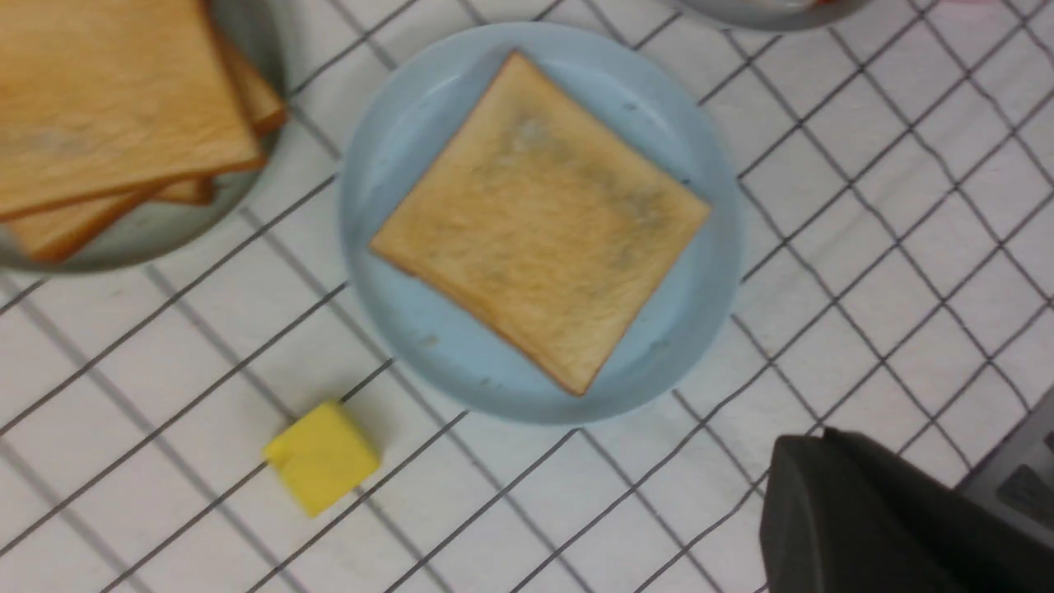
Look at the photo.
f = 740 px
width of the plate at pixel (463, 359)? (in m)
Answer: 0.189 m
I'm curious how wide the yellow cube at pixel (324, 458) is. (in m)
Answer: 0.036 m
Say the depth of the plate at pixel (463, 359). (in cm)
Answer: 34.7 cm
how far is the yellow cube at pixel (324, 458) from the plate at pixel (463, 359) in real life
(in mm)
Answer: 78 mm
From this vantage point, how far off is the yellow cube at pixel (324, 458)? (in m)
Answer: 0.303 m
